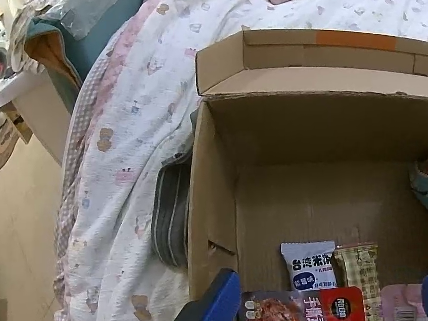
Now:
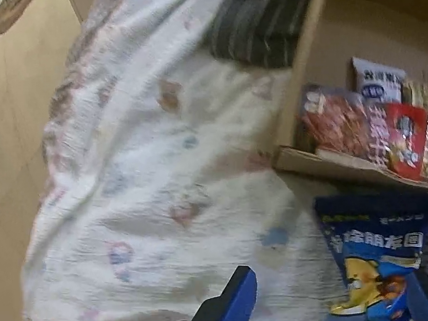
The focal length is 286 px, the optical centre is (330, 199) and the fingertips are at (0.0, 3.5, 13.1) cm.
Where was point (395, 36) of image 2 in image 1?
[319, 199]
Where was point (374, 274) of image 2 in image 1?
out of view
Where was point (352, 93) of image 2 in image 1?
[284, 291]
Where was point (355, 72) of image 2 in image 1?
[284, 262]
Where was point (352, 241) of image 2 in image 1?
out of view
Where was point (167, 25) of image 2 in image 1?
[120, 232]
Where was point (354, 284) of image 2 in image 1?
out of view
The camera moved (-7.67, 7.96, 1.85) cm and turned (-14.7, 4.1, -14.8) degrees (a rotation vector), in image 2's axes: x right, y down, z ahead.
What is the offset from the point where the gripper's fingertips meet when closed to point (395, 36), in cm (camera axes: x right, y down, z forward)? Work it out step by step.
Match in image 1: (319, 199)
Lens distortion: too large to triangulate
Estimated depth ≈ 22.3 cm
Right of the camera ≈ 5.9 cm
Down from the camera ≈ -14.8 cm
From the fingertips = (right, down, depth) − fingertips = (5.9, -14.8, 22.3) − (0.0, 3.5, 13.1) = (5.9, -18.3, 9.2) cm
Between the fingers? no
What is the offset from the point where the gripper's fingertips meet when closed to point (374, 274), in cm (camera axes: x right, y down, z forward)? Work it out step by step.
Match in image 1: out of view, so can't triangulate
Estimated depth ≈ 14.3 cm
Right of the camera ≈ 2.3 cm
Down from the camera ≈ 3.9 cm
From the fingertips = (right, down, depth) − fingertips = (2.3, 3.9, 14.3) − (0.0, 3.5, 13.1) = (2.3, 0.4, 1.2) cm
Between the fingers? maybe
